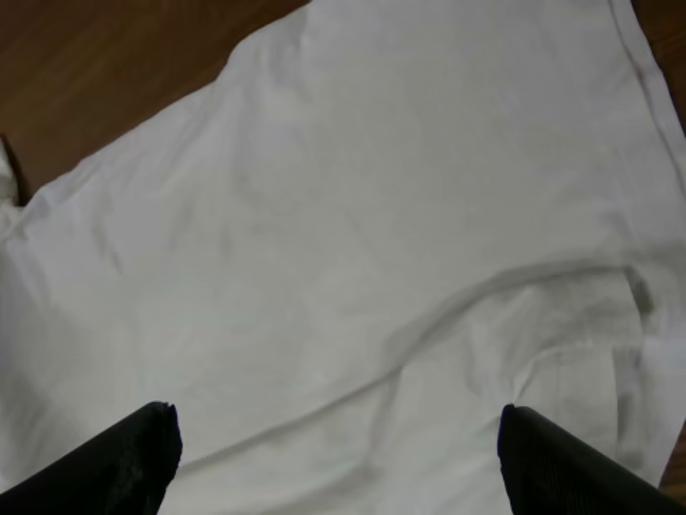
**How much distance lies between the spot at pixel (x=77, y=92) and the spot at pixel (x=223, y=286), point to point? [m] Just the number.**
0.205

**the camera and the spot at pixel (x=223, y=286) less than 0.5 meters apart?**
Yes.

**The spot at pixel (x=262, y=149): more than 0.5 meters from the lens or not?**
No.

